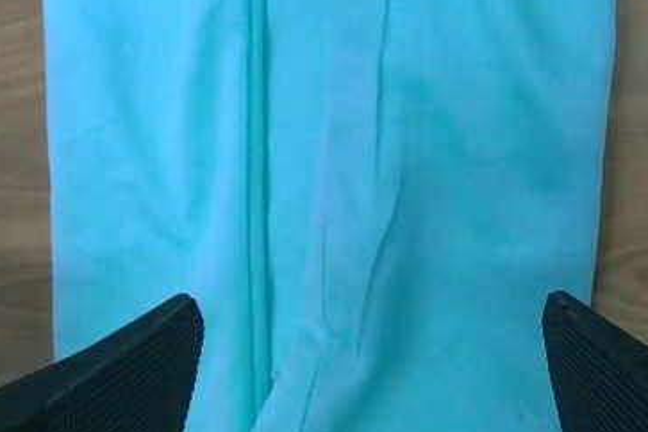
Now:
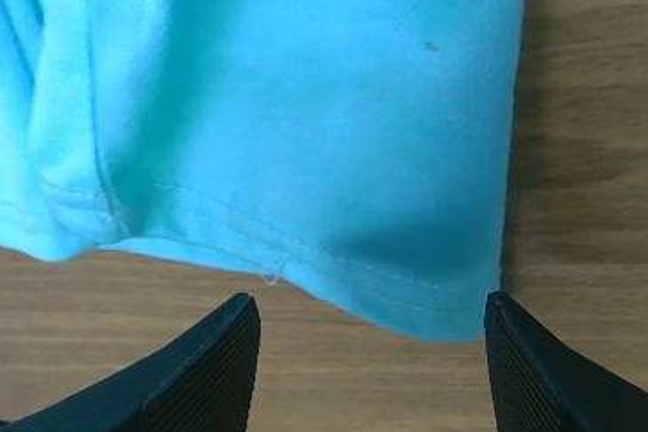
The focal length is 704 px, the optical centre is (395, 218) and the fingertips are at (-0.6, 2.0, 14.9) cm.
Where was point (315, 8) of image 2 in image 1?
[452, 381]
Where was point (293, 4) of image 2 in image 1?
[440, 376]
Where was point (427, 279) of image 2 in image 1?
out of view
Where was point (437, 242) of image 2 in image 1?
out of view
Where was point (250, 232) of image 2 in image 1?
out of view
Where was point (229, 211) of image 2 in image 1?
out of view
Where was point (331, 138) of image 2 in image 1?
out of view
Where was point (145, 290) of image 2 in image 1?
out of view
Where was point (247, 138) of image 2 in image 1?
out of view
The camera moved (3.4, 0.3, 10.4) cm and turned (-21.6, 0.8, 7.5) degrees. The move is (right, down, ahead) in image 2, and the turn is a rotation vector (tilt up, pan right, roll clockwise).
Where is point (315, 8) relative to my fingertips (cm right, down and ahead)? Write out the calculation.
In image 1: (452, 381)
Lens distortion: small
Corrected for the turn = (452, 381) rotated by (21.6, -0.8, -7.5) degrees = (444, 105)
Disparity in x = 444 - 315 = 129 px
Pixels from centre = 444 - 395 = 49 px
Depth = (focal length × move right - pixels from centre × move ahead) / disparity = (704 × 3.4 - 49 × 10.4) / 129 = (2393.6 - 509.6) / 129 = 1884 / 129 = 14.6 cm
Right of the camera = (x - centre x) × depth / focal length = (315 - 395) × 14.6 / 704 = -1.7 cm
Down from the camera = (y - centre y) × depth / focal length = (8 - 218) × 14.6 / 704 = -4.4 cm
From the fingertips = (right, down, depth) - fingertips = (-1.7, -4.4, 14.6) - (-0.6, 2.0, 14.9) = (-1.1, -6.4, -0.3) cm
Between the fingers? no
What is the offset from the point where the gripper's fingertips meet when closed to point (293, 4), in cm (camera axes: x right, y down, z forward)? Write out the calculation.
In image 1: (440, 376)
Lens distortion: small
Corrected for the turn = (440, 376) rotated by (21.6, -0.8, -7.5) degrees = (432, 101)
Disparity in x = 432 - 293 = 139 px
Pixels from centre = 432 - 395 = 37 px
Depth = (focal length × move right - pixels from centre × move ahead) / disparity = (704 × 3.4 - 37 × 10.4) / 139 = (2393.6 - 384.8) / 139 = 2008.8 / 139 = 14.5 cm
Right of the camera = (x - centre x) × depth / focal length = (293 - 395) × 14.5 / 704 = -2.1 cm
Down from the camera = (y - centre y) × depth / focal length = (4 - 218) × 14.5 / 704 = -4.4 cm
From the fingertips = (right, down, depth) - fingertips = (-2.1, -4.4, 14.5) - (-0.6, 2.0, 14.9) = (-1.5, -6.4, -0.4) cm
Between the fingers? no
